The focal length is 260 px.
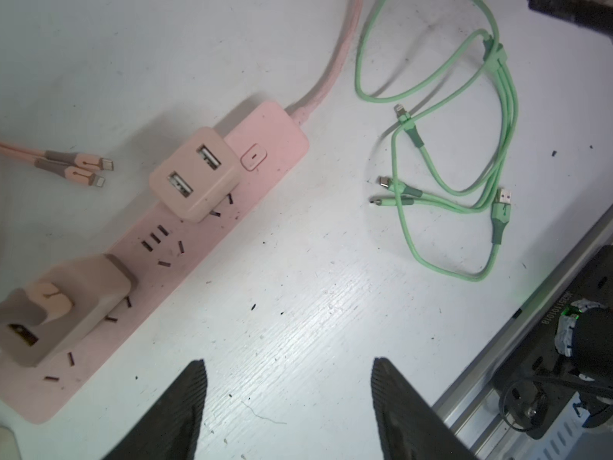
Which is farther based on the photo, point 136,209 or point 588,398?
point 588,398

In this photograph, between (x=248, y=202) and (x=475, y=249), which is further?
(x=475, y=249)

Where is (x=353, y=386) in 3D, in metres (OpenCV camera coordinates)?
(0.038, 0.121, 0.218)

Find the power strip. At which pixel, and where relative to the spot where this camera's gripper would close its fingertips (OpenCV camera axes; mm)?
(266, 131), offset (-23, -112, 79)

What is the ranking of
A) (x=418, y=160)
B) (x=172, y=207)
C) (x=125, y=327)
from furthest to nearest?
(x=418, y=160)
(x=125, y=327)
(x=172, y=207)

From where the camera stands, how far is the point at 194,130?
186 mm

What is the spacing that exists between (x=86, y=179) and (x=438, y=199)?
0.901 ft

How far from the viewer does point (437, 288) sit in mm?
242

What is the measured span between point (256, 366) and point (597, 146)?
41.1 centimetres

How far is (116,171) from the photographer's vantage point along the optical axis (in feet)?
0.565

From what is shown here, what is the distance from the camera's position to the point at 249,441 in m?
0.194

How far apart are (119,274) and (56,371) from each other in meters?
0.069

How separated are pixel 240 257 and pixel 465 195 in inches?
8.40

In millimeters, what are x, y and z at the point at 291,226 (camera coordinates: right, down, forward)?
(-12, -3, 206)

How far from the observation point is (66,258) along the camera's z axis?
16.4cm

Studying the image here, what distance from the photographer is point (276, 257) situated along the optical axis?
7.95 inches

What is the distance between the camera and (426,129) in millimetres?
241

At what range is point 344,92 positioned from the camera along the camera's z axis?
0.721ft
